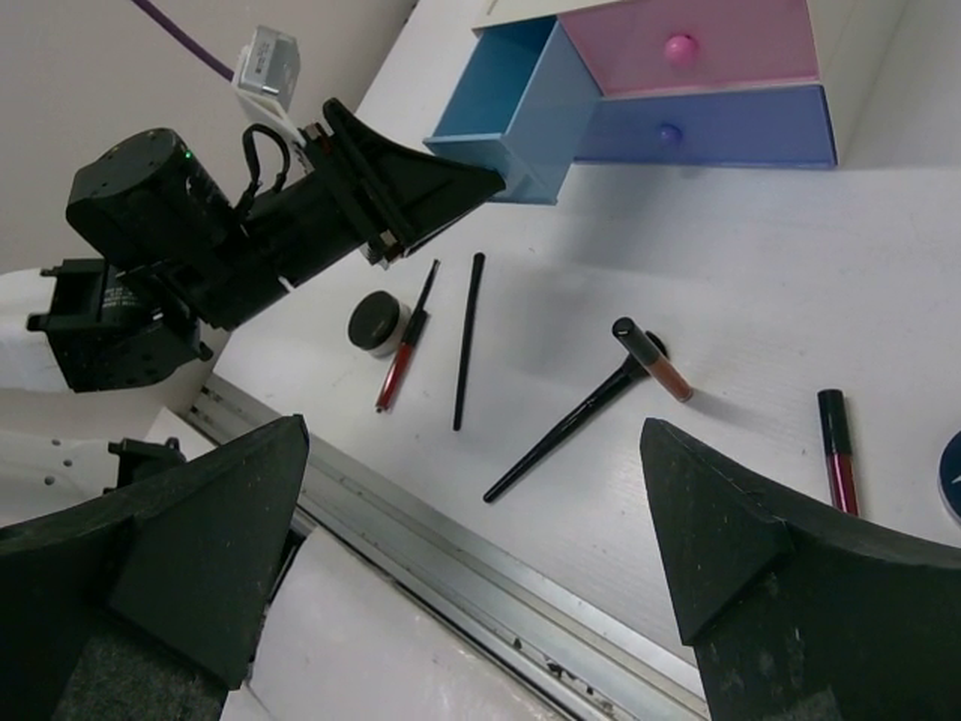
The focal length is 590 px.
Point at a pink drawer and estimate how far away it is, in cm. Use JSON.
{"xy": [641, 45], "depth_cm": 37.2}
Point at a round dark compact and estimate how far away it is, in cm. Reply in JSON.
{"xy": [379, 322], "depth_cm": 57.2}
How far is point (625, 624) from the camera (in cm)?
36.0
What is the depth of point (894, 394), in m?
0.326
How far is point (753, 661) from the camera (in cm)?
8.5
